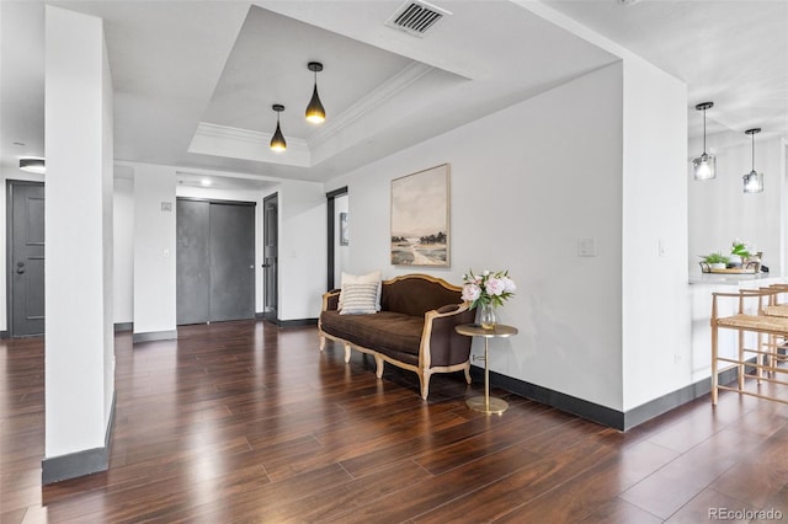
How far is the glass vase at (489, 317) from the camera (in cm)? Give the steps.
Edges: (488, 304), (488, 330)
True span ≈ 20.6 cm
Span in pixels = 330 - 304 = 26 px
Focal length ≈ 400 px
Depth = focal length × true span / span in pixels = 400 × 20.6 / 26 = 316.9 cm
